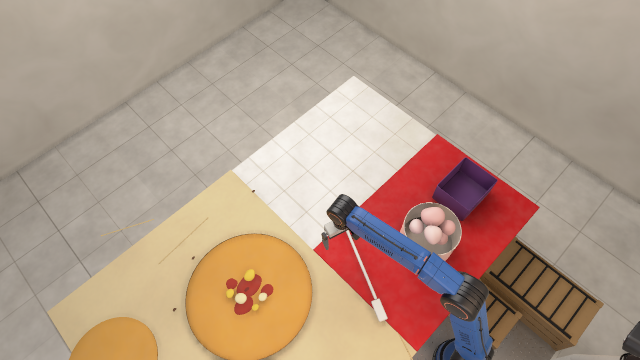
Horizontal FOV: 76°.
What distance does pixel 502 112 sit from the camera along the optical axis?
3085mm

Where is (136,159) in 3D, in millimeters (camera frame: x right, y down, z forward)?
(-1333, -149, 3004)

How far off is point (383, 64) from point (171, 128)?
175.9 cm

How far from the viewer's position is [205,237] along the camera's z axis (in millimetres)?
1910

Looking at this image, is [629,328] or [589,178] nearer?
[629,328]

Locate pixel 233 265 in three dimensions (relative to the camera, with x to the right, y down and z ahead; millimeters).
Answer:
(-381, 377, 1822)

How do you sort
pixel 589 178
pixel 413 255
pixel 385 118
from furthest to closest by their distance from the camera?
1. pixel 589 178
2. pixel 385 118
3. pixel 413 255

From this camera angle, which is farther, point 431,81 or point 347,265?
point 431,81

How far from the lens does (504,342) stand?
6.812ft

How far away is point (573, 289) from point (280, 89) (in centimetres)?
236.9

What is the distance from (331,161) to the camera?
2.101m

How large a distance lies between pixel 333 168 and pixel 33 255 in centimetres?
207.2

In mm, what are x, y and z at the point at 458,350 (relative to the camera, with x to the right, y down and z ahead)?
(550, 677, 1641)

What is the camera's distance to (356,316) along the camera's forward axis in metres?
1.718

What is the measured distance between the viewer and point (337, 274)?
1807mm

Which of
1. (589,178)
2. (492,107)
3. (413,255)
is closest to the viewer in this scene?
(413,255)

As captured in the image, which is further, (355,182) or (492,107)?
(492,107)

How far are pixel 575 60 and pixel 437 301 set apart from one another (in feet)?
5.620

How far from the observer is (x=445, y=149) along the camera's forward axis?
210.6cm

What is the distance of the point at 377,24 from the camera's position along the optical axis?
11.435 feet

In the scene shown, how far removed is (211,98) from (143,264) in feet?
5.729

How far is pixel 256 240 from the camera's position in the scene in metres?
1.880

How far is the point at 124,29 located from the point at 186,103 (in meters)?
0.658
